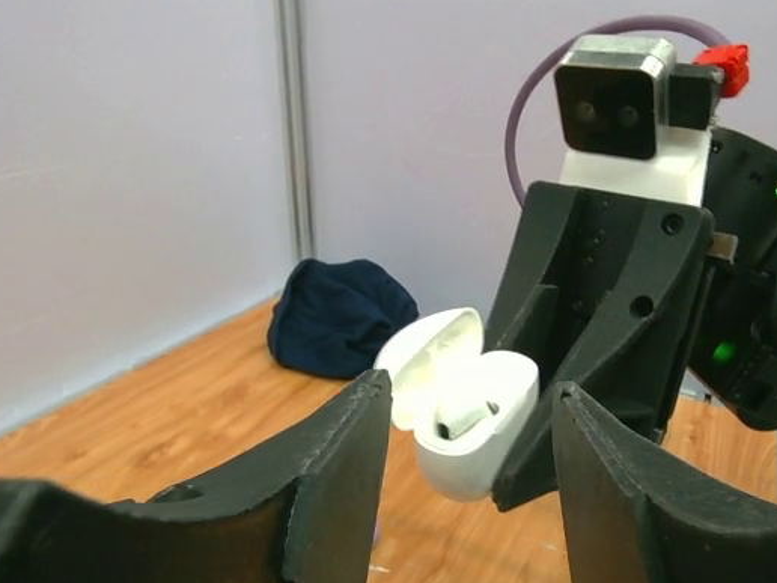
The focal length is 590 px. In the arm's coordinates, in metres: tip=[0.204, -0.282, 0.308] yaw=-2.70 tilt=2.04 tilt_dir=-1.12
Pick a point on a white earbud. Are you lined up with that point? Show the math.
White earbud: pixel (463, 409)
Where the gripper would land if it went straight down: (466, 416)
Error right in the picture ≈ -0.001 m
Error up in the picture ≈ 0.003 m
Picture right, in the arm's axes = (cos(yaw), sin(yaw)) = (cos(-2.70), sin(-2.70)) = (-0.904, -0.427)
Picture up, in the arm's axes = (-sin(yaw), cos(yaw)) = (0.427, -0.904)
Move = error right · picture right + error up · picture up = -0.001 · (-0.904, -0.427) + 0.003 · (0.427, -0.904) = (0.002, -0.002) m
New position = tip + move = (0.204, -0.282) + (0.002, -0.002) = (0.206, -0.284) m
Distance to move = √(0.002² + (-0.002)²) = 0.003 m
Lined up (within 0.02 m)? 0.003 < 0.02, so yes
